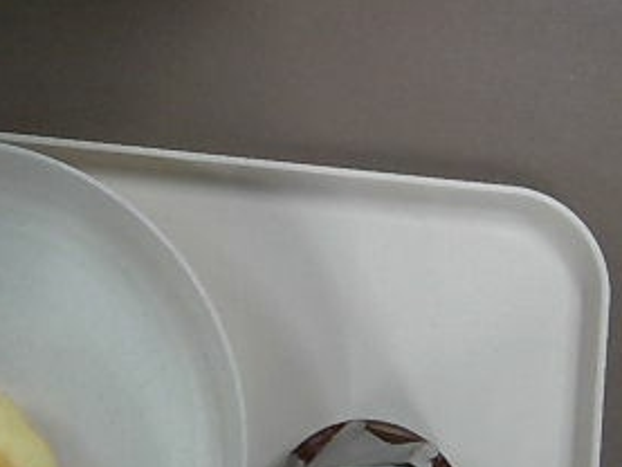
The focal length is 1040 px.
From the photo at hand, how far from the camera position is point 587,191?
36.2 cm

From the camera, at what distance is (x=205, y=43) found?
36.4 cm

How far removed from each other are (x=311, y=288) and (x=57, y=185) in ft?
0.301

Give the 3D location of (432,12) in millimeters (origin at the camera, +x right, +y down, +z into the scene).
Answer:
(43, -79, 366)

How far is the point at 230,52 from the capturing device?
0.364m

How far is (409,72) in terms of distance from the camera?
0.364 m

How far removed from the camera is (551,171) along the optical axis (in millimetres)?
363

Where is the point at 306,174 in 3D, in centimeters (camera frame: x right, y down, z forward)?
(-0.2, -2.0, 35.4)

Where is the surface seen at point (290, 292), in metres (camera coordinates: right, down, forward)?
(-0.007, 0.020, 0.356)

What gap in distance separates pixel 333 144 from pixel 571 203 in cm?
8.5

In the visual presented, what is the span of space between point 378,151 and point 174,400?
110 mm

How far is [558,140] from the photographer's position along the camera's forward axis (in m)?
0.364

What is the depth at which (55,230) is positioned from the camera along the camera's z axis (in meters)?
0.349

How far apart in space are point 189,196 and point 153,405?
71mm

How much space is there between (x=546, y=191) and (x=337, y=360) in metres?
0.093

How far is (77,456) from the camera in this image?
348mm

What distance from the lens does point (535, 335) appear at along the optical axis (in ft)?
1.170

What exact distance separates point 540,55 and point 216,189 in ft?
0.406
